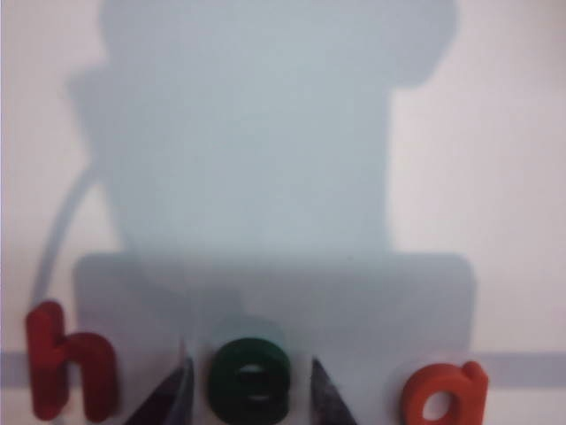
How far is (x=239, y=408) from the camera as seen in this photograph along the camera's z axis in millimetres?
106

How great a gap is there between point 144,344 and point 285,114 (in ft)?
0.233

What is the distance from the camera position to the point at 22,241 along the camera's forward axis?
10.3cm

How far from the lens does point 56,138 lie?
0.098m

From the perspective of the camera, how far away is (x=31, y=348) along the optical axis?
0.103 metres

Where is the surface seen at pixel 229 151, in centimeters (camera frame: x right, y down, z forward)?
(-1.4, -1.5, 9.9)

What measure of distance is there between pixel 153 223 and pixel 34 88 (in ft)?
0.139

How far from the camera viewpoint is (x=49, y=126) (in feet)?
0.321

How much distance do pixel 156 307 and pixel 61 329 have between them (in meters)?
0.025

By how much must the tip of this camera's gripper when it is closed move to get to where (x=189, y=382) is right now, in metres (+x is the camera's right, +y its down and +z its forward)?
(-0.013, 0.001, -0.005)

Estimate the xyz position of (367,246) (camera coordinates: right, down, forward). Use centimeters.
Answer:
(2.0, 0.9, 10.4)

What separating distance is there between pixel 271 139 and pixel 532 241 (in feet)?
0.235

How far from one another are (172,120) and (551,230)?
99mm

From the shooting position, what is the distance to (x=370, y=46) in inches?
3.74

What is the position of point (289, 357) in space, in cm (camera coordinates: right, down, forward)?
(0.0, 3.9, 10.9)

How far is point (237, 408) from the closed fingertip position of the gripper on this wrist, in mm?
18

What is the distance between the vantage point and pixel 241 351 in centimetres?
10.4

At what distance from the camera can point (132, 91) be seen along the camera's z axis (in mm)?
97

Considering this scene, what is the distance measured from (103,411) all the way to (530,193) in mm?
125

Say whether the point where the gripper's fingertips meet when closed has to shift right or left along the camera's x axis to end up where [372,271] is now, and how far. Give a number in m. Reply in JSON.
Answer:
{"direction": "right", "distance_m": 0.031}

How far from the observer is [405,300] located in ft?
0.349
